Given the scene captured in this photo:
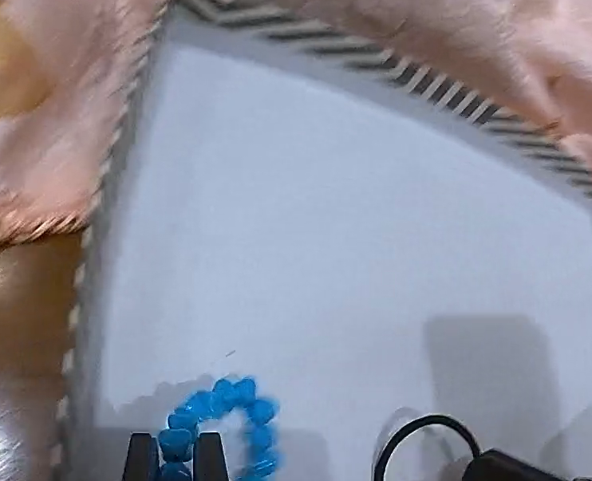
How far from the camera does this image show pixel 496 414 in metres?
0.212

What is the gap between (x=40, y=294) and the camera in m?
0.158

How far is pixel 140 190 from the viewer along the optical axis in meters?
0.184

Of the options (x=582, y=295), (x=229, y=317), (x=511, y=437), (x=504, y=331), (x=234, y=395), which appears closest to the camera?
(x=234, y=395)

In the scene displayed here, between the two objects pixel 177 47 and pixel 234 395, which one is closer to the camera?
pixel 234 395

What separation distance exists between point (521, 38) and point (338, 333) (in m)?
0.234

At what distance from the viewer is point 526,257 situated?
26.7 cm

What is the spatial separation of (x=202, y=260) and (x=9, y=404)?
0.089m

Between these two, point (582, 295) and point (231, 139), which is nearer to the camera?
point (231, 139)

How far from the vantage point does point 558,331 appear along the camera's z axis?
25.6 centimetres

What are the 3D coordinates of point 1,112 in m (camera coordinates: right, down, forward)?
(-0.100, -0.050, 0.147)

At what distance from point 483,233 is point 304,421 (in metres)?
0.150

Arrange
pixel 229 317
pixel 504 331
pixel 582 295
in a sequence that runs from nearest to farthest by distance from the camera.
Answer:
1. pixel 229 317
2. pixel 504 331
3. pixel 582 295

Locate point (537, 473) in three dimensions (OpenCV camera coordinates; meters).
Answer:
(0.096, 0.080, 0.154)

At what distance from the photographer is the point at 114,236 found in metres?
0.166

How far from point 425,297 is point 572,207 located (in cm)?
17.9

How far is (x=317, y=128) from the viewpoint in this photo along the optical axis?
0.776ft

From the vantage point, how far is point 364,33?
236 mm

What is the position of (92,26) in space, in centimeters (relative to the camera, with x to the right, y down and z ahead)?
(-7.8, -9.3, 17.8)

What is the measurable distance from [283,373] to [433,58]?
18.5cm

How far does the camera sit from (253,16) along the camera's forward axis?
0.214 m

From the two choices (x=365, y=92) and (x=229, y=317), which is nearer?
(x=229, y=317)

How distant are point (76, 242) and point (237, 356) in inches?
2.96
